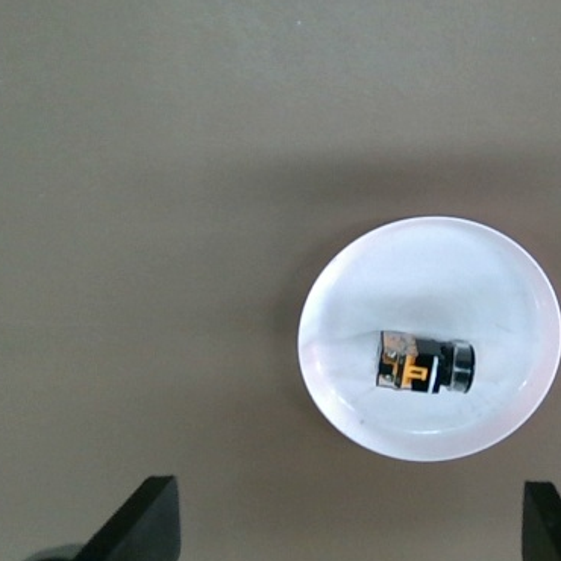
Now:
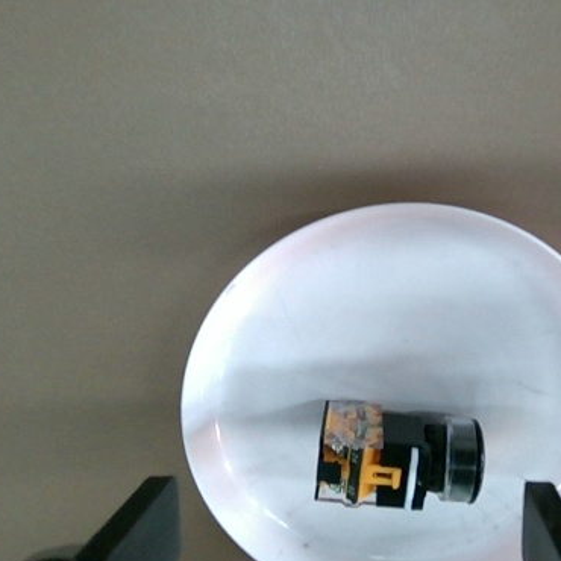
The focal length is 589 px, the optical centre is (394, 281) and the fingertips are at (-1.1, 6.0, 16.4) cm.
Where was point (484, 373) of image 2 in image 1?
[476, 317]
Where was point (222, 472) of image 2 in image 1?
[316, 372]
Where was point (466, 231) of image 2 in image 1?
[471, 232]
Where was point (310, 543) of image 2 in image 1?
[365, 420]
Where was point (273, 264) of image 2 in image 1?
[354, 251]
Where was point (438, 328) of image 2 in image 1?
[450, 288]
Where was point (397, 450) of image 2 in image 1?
[425, 357]
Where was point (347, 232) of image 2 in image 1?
[400, 232]
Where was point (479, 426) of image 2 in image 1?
[473, 349]
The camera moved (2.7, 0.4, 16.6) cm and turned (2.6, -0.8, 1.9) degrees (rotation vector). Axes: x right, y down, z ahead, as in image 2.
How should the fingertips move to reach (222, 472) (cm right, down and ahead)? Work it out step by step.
In image 1: (316, 372)
Lens distortion: small
Without the rotation = (316, 372) rotated by (-2.6, 0.8, -1.9) degrees = (327, 402)
Disparity in x = 327 - 222 = 105 px
Pixels from centre = 327 - 394 = -67 px
Depth = (focal length * move right - pixels from centre * move ahead) / disparity = (589 * 2.7 - (-67) * 16.6) / 105 = (1590.3 - (-1112.2)) / 105 = 2702.5 / 105 = 25.7 cm
Right of the camera = (x - centre x) * depth / focal length = (222 - 394) * 25.7 / 589 = -7.5 cm
Down from the camera = (y - centre y) * depth / focal length = (472 - 281) * 25.7 / 589 = 8.3 cm
From the fingertips = (right, down, depth) - fingertips = (-7.5, 8.3, 25.7) - (-1.1, 6.0, 16.4) = (-6.4, 2.3, 9.3) cm
Between the fingers? no
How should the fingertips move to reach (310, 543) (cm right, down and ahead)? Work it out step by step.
In image 1: (365, 420)
Lens distortion: small
Without the rotation = (365, 420) rotated by (-2.6, 0.8, -1.9) degrees = (378, 449)
Disparity in y = 449 - 543 = -94 px
Pixels from centre = 449 - 281 = 168 px
Depth = (focal length * move down - pixels from centre * move ahead) / disparity = (589 * 0.4 - 168 * 16.6) / (-94) = (235.6 - 2788.8) / (-94) = -2553.2 / (-94) = 27.2 cm
Right of the camera ≈ -3.9 cm
Down from the camera ≈ 12.2 cm
From the fingertips = (right, down, depth) - fingertips = (-3.9, 12.2, 27.2) - (-1.1, 6.0, 16.4) = (-2.8, 6.2, 10.8) cm
Between the fingers? no
